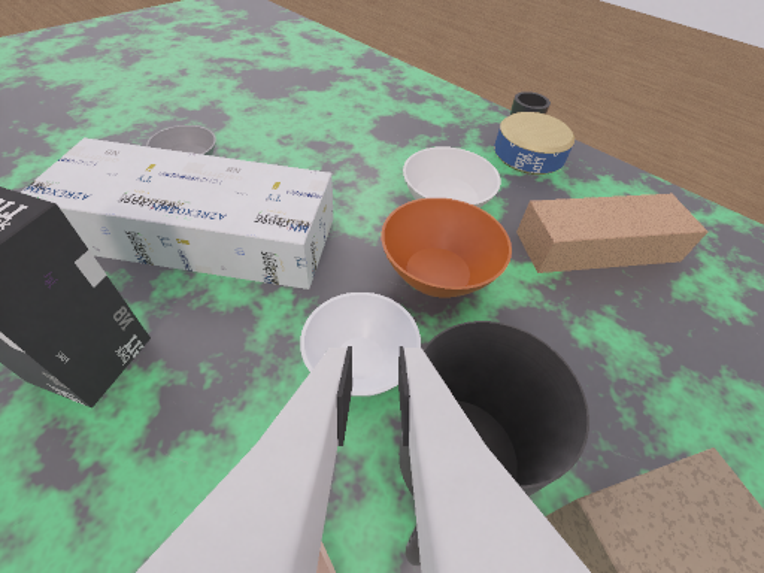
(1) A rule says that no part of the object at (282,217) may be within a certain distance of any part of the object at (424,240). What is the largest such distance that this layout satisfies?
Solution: 5.3 cm.
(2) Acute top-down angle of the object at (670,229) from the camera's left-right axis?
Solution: 9 degrees.
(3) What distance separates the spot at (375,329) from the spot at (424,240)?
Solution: 10.6 cm.
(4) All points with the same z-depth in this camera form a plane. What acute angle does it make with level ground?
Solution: 40 degrees.
